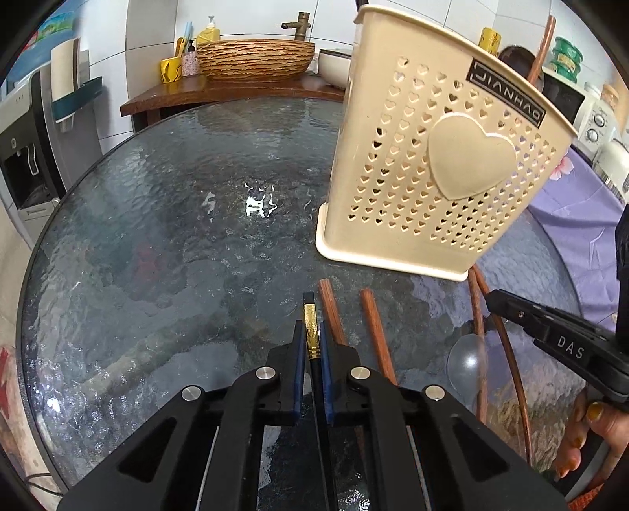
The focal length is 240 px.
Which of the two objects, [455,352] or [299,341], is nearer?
[299,341]

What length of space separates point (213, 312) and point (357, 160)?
0.384 feet

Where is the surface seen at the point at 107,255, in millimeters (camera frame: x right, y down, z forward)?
(-166, -7, 142)

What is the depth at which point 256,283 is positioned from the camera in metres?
0.153

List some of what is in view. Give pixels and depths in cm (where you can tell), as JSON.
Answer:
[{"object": "gold band", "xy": [310, 332]}, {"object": "cream utensil holder", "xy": [440, 157], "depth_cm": 10.0}, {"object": "glass table", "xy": [137, 236]}]

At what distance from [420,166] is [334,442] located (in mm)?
148

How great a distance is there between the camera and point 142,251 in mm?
151

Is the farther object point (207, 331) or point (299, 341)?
point (207, 331)

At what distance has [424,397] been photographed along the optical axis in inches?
2.50

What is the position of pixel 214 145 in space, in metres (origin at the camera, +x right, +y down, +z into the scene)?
(-0.128, -0.153, 0.263)

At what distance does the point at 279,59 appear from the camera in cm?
48.1

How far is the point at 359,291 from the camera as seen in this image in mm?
161

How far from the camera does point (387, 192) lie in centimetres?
12.5

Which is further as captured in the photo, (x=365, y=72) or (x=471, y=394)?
(x=471, y=394)

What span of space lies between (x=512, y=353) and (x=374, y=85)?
0.683 feet

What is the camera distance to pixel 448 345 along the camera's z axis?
144 millimetres

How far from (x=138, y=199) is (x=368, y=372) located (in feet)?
0.793

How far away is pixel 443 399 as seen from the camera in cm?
6.1
